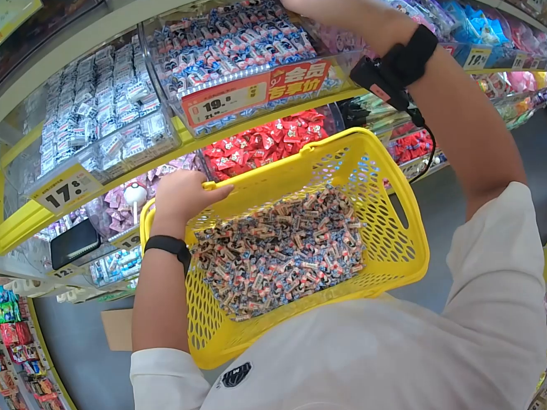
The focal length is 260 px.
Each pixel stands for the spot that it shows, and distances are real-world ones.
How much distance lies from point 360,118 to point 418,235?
26.3cm

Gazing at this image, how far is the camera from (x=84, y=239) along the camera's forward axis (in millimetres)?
647

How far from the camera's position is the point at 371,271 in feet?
1.846

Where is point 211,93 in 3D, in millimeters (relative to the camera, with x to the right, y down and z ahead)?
(-64, -116, 241)

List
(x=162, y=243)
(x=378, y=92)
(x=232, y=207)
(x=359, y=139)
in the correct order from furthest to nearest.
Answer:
(x=232, y=207), (x=359, y=139), (x=162, y=243), (x=378, y=92)

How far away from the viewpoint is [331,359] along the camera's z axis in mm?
200

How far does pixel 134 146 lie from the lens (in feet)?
0.944

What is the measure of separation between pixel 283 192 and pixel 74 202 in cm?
40.3

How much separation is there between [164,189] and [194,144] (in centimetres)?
10.3

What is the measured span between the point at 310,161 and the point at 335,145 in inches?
2.26

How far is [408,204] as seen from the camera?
42.7 centimetres

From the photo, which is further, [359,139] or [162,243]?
[359,139]

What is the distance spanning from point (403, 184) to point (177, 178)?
15.65 inches

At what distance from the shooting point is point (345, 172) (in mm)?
589

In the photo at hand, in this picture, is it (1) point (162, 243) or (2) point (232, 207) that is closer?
(1) point (162, 243)

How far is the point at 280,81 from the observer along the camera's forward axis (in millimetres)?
271

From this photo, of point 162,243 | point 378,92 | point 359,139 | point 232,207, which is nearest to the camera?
point 378,92

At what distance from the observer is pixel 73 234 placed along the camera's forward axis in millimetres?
619

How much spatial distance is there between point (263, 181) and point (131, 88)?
0.921ft

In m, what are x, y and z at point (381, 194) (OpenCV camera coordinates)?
(0.223, -0.022, 0.489)

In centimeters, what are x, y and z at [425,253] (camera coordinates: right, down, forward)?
(27.4, 8.6, 39.2)

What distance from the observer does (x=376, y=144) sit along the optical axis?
0.444 metres
